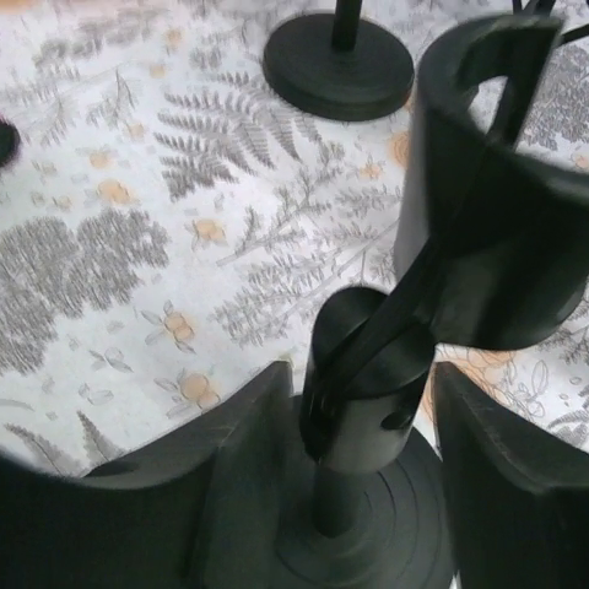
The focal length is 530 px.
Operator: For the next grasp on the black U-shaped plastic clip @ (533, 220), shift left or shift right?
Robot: right
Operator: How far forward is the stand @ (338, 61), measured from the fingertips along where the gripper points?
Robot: 279 mm
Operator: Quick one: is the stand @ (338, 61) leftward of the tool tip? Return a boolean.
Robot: true
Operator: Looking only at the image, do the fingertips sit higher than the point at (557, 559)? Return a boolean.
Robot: true
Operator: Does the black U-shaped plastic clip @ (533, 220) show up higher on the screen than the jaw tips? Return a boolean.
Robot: true
